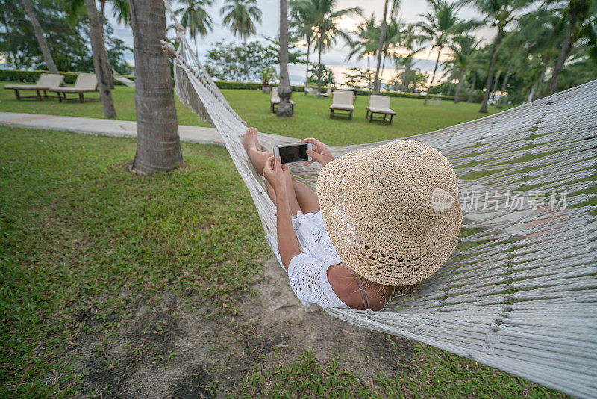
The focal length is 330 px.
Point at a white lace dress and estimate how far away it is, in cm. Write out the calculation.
Position in the image: (313, 263)
Edge pixels: (307, 214), (321, 306)
Size in the image = √((321 - 307)² + (306 - 214)²) = 93 px
True size ≈ 30.7 cm
Distance = focal length × true size / size in the image = 330 × 30.7 / 93 = 108.9 cm
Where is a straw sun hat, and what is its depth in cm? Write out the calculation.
Position in the image: (392, 211)
Edge pixels: (344, 156), (438, 267)
Size in the image = √((438 - 344)² + (267 - 156)²) = 145 px
True size ≈ 40.6 cm
Distance = focal length × true size / size in the image = 330 × 40.6 / 145 = 92.4 cm
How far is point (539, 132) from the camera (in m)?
1.23
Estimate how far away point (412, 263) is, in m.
0.94
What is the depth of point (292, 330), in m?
1.45
